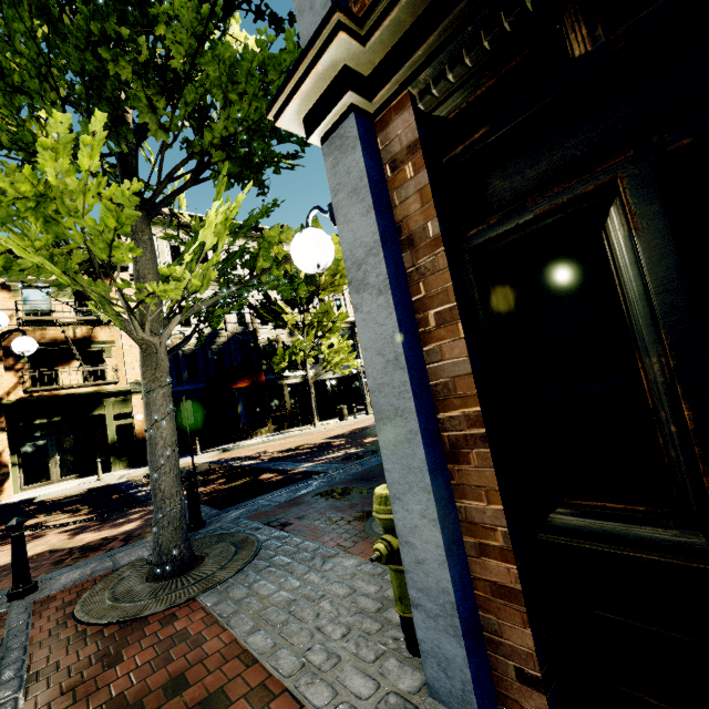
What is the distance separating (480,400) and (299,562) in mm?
2962

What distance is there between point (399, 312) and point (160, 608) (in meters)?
3.49

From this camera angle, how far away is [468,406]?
170 centimetres

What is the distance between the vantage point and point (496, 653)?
1682mm

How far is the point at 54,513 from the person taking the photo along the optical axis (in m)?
9.86

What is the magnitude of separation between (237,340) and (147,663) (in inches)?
827

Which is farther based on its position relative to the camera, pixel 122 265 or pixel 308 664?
pixel 122 265

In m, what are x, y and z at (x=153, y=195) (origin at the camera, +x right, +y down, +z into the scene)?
(-2.47, -1.95, 4.35)

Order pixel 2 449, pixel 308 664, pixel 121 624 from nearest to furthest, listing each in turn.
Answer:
pixel 308 664 < pixel 121 624 < pixel 2 449

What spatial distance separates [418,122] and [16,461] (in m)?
20.9

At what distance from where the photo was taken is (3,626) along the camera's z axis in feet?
11.6

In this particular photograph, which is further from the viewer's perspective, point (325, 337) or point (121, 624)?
point (325, 337)

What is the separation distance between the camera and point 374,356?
192 centimetres

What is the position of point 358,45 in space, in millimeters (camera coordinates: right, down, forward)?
(19, -1543, 1772)

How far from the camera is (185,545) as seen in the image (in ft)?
13.3

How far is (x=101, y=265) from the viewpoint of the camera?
59.7 ft

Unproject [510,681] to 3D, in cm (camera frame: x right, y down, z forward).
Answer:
(72, 152, 164)

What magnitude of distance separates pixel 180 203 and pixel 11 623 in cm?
612

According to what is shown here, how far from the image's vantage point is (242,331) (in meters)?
22.8

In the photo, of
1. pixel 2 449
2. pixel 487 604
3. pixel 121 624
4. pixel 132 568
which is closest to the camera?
pixel 487 604

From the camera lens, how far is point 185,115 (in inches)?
156

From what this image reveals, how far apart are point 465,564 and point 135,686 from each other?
2371 millimetres

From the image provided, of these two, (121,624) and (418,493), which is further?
(121,624)
